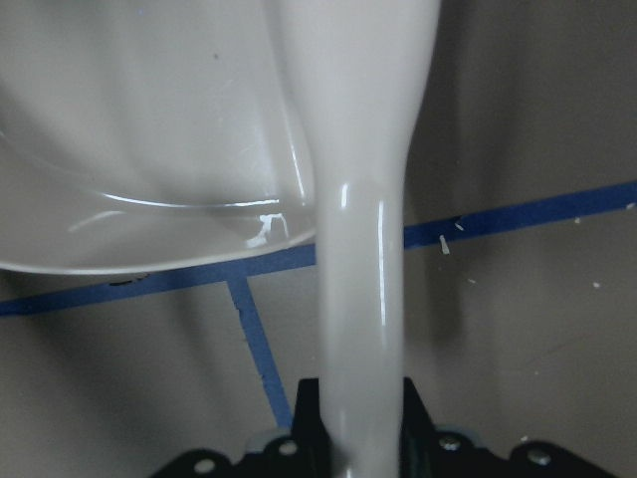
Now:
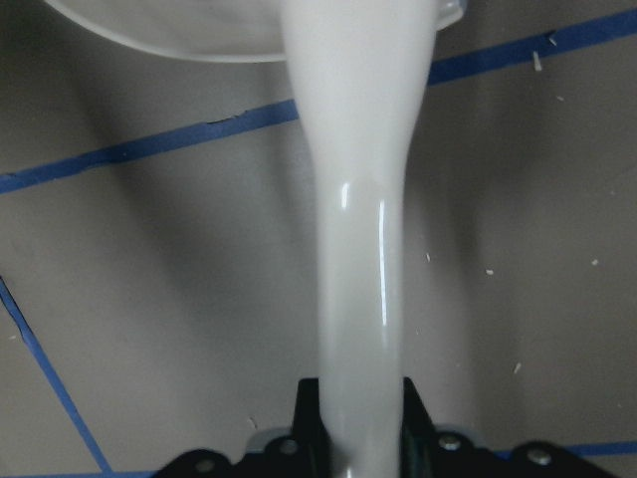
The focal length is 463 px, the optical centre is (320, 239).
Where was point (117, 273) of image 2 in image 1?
[33, 418]
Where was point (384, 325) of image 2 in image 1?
moved
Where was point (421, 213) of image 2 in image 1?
hidden
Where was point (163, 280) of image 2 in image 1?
[79, 427]
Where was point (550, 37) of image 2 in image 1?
[456, 223]
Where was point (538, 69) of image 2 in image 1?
[446, 252]
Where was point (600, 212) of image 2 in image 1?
[524, 390]
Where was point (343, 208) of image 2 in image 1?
moved
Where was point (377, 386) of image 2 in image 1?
moved
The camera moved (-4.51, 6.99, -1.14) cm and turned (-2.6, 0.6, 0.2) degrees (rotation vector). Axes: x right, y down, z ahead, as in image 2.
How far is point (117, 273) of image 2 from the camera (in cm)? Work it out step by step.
In image 1: (33, 418)
Lens distortion: small
With the camera's turn undone = (33, 418) rotated by (2.6, -0.6, -0.2) degrees = (32, 396)
Parallax in y = 396 - 273 = 123 px
Pixels from centre = 396 - 239 = 157 px
Depth = (focal length * move down - pixels from centre * move ahead) / parallax = (463 * 6.99 - 157 * (-1.14)) / 123 = (3236.37 - (-178.98)) / 123 = 3415.35 / 123 = 27.8 cm
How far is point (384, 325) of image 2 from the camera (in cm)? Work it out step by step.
In image 1: it moved, so can't triangulate
Depth by eye: about 11.7 cm
